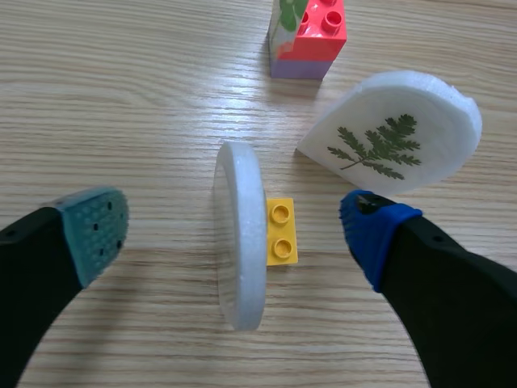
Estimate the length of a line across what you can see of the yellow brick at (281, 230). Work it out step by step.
Physical size ~ 3.3 cm
Edges: (281, 198), (282, 265)
Size in pixels = sqrt((282 - 281)**2 + (265 - 198)**2) = 67 px
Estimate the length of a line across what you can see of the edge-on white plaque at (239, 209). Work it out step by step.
Physical size ~ 6.1 cm
Edges: (236, 141), (245, 330)
Size in pixels = sqrt((245 - 236)**2 + (330 - 141)**2) = 189 px
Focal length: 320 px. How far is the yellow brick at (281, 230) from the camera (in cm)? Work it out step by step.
Distance = focal length * physical size / size in pixels = 320 * 3.3 / 67 = 15.8 cm
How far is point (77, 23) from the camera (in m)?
0.18
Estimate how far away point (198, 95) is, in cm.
18.3
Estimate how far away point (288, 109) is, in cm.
18.9
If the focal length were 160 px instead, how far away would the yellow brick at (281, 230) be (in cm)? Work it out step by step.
Distance = focal length * physical size / size in pixels = 160 * 3.3 / 67 = 7.9 cm
